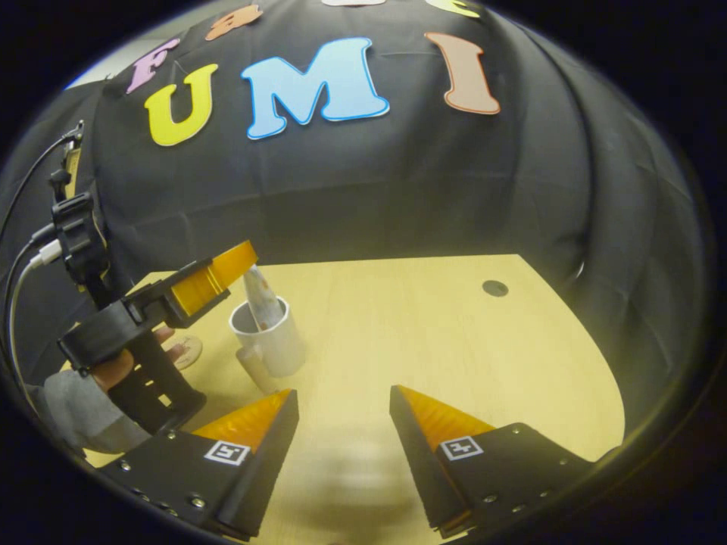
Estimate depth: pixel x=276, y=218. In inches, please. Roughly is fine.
~22 inches
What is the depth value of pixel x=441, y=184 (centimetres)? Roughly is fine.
~50 centimetres
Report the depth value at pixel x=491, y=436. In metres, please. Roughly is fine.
~0.07 metres
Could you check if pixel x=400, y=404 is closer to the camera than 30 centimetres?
Yes
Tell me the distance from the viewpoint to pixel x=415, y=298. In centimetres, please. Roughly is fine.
~43 centimetres
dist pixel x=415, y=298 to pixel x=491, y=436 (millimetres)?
~368 millimetres
